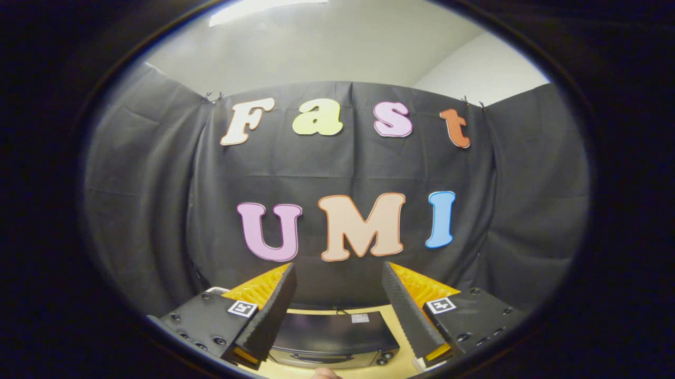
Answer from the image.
Check which of the surface at (x=330, y=190) and the surface at (x=250, y=80) is farther from the camera.
Answer:
I'd go with the surface at (x=250, y=80).
what is distance between the surface at (x=421, y=166) and the surface at (x=321, y=98)
Answer:
Looks like 60.5 centimeters.
Report the depth value at the surface at (x=421, y=166).
Answer:
Maybe 72.6 centimeters.
